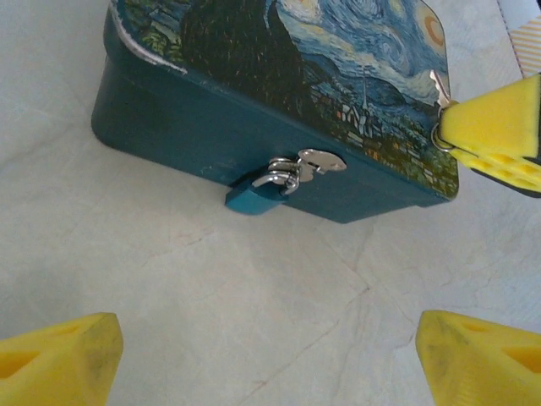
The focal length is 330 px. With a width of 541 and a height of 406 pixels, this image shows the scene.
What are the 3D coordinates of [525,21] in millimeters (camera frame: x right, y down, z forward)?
(455, -319, 577)

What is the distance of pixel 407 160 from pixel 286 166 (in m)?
0.055

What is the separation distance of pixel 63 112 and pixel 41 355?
0.377 ft

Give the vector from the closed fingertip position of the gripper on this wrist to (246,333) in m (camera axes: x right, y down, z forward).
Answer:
(-0.011, 0.031, 0.076)

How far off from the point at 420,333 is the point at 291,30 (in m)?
0.113

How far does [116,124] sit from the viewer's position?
133mm

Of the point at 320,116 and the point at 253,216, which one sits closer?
the point at 320,116

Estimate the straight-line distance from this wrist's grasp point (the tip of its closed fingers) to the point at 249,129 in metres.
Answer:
0.070

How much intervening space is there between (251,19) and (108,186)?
9.3 centimetres

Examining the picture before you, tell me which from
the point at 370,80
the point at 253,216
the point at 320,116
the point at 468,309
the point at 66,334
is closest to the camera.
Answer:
the point at 66,334

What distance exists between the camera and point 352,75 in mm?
142

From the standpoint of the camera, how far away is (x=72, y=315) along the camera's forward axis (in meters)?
0.131

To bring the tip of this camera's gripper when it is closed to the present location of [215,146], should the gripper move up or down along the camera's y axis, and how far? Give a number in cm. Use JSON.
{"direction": "up", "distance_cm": 5.9}

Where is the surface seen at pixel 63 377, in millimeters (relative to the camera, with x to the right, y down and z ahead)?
(-42, 36, 69)

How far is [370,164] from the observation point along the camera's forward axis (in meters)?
0.137

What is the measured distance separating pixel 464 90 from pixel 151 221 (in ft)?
1.306

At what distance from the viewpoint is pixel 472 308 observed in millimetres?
291

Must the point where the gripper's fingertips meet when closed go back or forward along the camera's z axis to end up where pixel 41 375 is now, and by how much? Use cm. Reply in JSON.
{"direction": "back", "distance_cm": 3.1}

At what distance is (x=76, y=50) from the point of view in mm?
155

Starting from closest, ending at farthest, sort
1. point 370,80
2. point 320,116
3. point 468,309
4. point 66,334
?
point 66,334, point 320,116, point 370,80, point 468,309

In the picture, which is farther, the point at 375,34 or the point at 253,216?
the point at 253,216

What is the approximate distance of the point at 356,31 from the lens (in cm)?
15.1

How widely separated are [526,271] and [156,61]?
0.440m

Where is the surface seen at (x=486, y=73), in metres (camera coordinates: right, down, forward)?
(0.297, -0.176, 0.442)

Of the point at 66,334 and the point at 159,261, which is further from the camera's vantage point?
the point at 159,261

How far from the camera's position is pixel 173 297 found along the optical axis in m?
0.154

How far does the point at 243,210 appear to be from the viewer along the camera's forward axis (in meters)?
0.180
